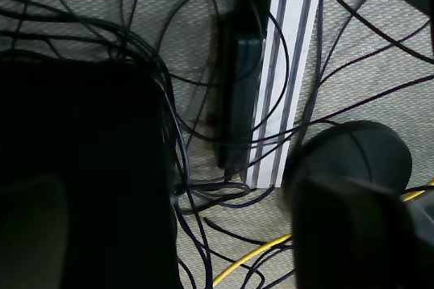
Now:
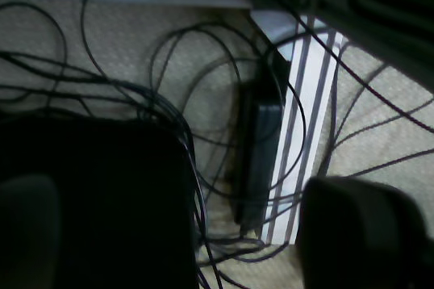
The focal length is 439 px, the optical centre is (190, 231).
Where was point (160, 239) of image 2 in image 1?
[135, 185]
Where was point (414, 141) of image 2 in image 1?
[404, 74]
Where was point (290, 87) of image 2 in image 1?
[272, 18]
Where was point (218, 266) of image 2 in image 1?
[202, 214]
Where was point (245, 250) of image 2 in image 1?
[231, 195]
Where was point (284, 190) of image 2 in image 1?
[268, 131]
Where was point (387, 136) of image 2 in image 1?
[376, 69]
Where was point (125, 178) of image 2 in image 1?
[97, 122]
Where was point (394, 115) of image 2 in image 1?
[383, 45]
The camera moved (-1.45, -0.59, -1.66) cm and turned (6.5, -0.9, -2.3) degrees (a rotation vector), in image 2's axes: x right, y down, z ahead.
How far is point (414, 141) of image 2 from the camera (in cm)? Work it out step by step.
Match in image 1: (404, 74)
Lens distortion: small
With the camera's turn undone = (404, 74) rotated by (-6.5, 0.9, 2.3) degrees = (411, 136)
Disparity in y = 136 - 141 = -5 px, too small to triangulate
Depth by eye ≈ 70.2 cm
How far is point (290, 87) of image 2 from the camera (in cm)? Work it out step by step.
Match in image 1: (272, 18)
Lens distortion: small
With the camera's turn undone = (272, 18) rotated by (-6.5, 0.9, 2.3) degrees = (282, 79)
Disparity in x = 282 - 290 = -8 px, too small to triangulate
Depth by eye ≈ 58.8 cm
